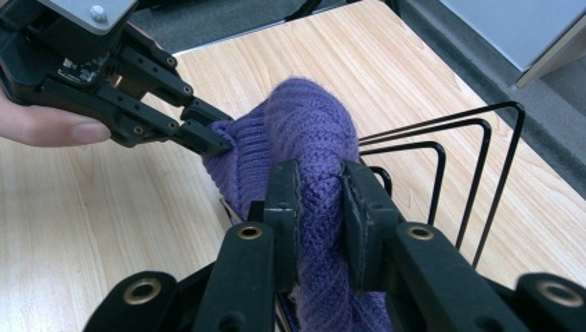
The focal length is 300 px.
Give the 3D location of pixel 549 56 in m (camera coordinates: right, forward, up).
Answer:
(0.922, 1.067, 0.396)

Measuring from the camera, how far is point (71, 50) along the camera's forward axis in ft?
0.492

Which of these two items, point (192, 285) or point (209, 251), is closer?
point (192, 285)

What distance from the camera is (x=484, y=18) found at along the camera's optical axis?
119.6 cm

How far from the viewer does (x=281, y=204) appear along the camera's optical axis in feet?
0.260

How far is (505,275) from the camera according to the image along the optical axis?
28.7cm

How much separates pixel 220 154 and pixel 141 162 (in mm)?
147

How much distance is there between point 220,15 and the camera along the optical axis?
53.14 inches

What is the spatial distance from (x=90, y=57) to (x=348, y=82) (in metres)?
0.301

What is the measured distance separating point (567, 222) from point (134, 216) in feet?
1.473

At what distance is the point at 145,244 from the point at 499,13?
1.433m

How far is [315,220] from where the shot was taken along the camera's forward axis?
93 mm

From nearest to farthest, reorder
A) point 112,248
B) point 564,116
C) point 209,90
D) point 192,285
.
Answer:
point 192,285
point 112,248
point 209,90
point 564,116

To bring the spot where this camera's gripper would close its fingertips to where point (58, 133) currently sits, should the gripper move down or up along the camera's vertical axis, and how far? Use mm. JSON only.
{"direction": "up", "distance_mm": 26}

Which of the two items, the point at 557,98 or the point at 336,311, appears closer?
the point at 336,311

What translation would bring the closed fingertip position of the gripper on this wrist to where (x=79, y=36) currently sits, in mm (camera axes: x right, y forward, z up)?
(-112, 32, 72)

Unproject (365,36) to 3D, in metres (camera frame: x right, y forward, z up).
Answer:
(0.108, 0.437, 0.190)

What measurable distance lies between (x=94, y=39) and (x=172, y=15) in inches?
55.10

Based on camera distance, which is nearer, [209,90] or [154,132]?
[154,132]

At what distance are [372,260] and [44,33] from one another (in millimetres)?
171

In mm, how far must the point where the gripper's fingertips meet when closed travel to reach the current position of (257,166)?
89

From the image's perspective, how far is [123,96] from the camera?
0.582ft

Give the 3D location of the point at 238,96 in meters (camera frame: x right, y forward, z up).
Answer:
(-0.066, 0.372, 0.087)

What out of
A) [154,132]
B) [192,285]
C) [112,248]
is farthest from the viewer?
[112,248]

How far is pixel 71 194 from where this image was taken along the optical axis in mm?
298

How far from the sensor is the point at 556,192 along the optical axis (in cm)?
33.4

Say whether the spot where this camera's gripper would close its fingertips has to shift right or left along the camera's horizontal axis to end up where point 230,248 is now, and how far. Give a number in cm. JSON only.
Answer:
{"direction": "left", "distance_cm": 2.2}
